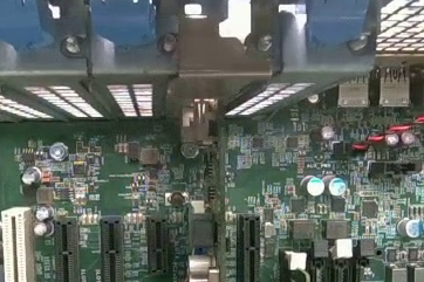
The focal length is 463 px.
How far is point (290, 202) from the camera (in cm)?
20.7
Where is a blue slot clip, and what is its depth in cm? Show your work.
Location: (123, 12)
Edge pixels: (92, 13), (155, 8)
Size in pixels = sqrt((155 - 92)^2 + (13 - 8)^2) = 63 px
Real size: about 1.1 cm
Depth = focal length * real size / size in pixels = 463 * 1.1 / 63 = 8.1 cm
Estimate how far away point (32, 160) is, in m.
0.201
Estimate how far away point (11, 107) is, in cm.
14.8
